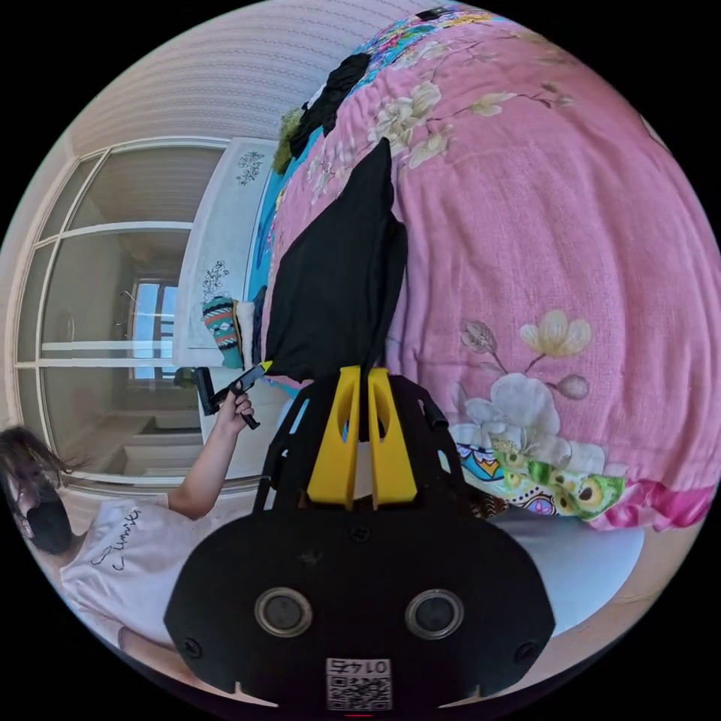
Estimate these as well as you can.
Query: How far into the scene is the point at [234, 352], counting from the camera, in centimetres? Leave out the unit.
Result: 88.4
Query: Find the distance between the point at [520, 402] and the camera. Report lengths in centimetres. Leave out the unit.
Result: 12.4
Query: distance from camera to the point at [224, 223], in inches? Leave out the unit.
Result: 45.3
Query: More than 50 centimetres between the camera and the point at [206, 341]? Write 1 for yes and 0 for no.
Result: 1
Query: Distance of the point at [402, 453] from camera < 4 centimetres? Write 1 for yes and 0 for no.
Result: 0
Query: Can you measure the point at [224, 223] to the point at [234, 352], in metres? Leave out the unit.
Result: 1.134
